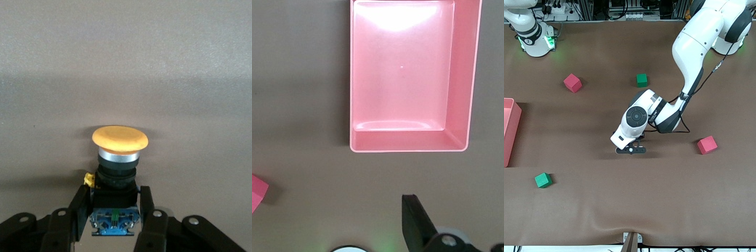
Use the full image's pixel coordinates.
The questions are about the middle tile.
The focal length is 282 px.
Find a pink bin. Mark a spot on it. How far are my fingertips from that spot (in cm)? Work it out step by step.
Where the fingertips would meet: at (319, 199), depth ≈ 16.4 cm
Pink bin: at (473, 66), depth ≈ 54.4 cm
Ahead = object depth − fingertip depth = 54.4 − 16.4 = 38.0 cm
Right of the fingertips ≈ 27.4 cm
Down from the fingertips ≈ -11.9 cm
Total distance = √(ahead² + right² + down²) = √(38.0² + 27.4² + (-11.9)²) = 48.3 cm
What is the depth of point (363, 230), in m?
0.735
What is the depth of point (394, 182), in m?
0.702
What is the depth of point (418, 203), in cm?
13.2
